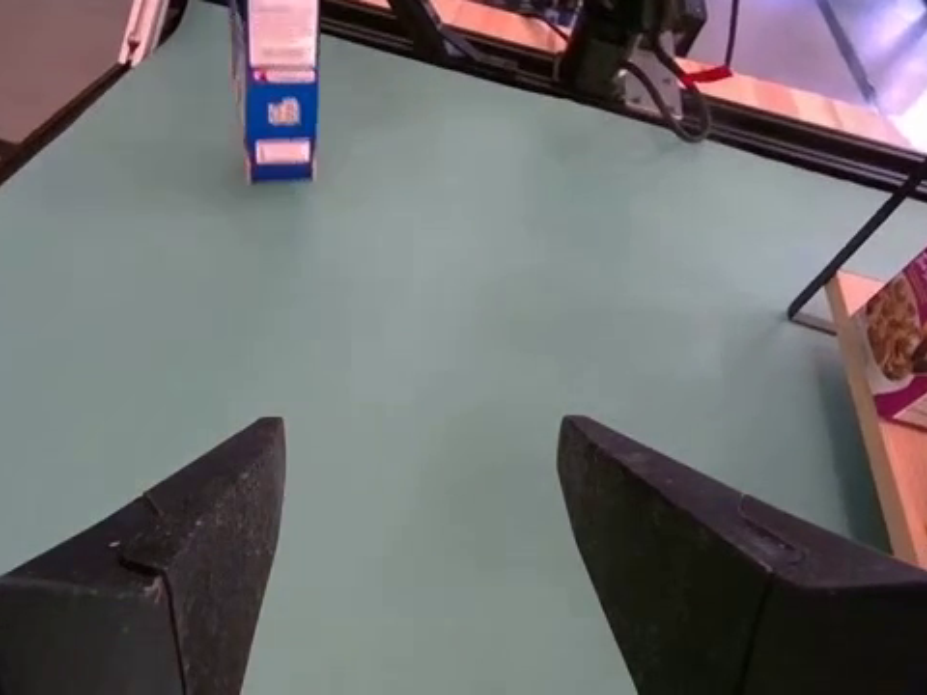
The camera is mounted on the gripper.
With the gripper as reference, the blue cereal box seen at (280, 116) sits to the left.
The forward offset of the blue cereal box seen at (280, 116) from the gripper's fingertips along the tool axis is three hundred twelve millimetres.
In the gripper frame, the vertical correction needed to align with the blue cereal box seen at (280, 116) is fifty-one millimetres up.
